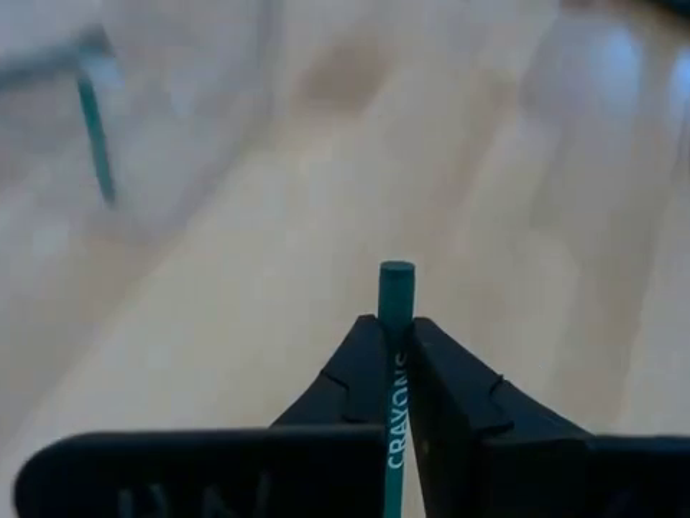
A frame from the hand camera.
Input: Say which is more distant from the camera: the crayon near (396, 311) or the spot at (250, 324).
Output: Comparing the spot at (250, 324) and the crayon near (396, 311), the more distant object is the spot at (250, 324).
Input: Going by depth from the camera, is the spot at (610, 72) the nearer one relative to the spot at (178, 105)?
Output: Nope
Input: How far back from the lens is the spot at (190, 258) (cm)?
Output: From the lens, the spot at (190, 258) is about 27.1 cm away.
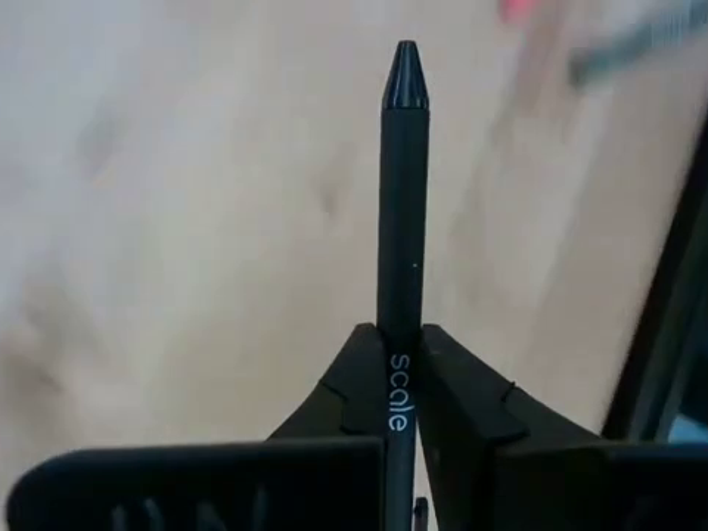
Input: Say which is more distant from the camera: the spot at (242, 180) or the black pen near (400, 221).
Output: Comparing the black pen near (400, 221) and the spot at (242, 180), the more distant object is the spot at (242, 180).
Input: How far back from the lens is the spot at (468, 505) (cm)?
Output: From the lens, the spot at (468, 505) is about 6.4 cm away.
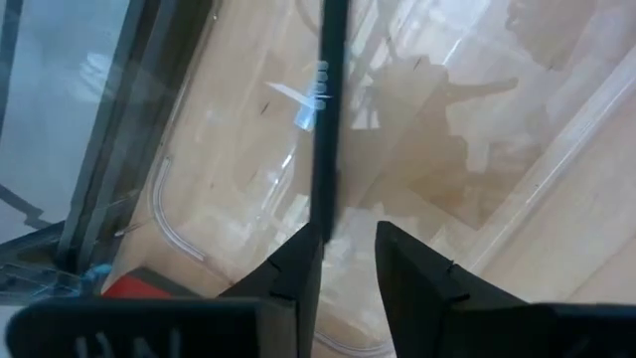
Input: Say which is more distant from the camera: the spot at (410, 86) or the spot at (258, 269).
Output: Comparing the spot at (258, 269) and the spot at (410, 86), the more distant object is the spot at (410, 86).
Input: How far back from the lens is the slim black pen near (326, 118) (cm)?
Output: From the lens, the slim black pen near (326, 118) is about 13.6 cm away.
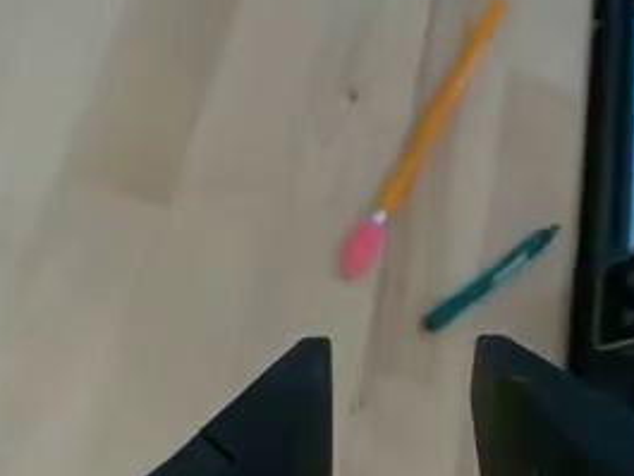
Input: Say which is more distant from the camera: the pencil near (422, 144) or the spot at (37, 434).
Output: Comparing the spot at (37, 434) and the pencil near (422, 144), the more distant object is the pencil near (422, 144).
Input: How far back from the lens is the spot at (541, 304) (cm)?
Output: From the lens, the spot at (541, 304) is about 36.1 cm away.
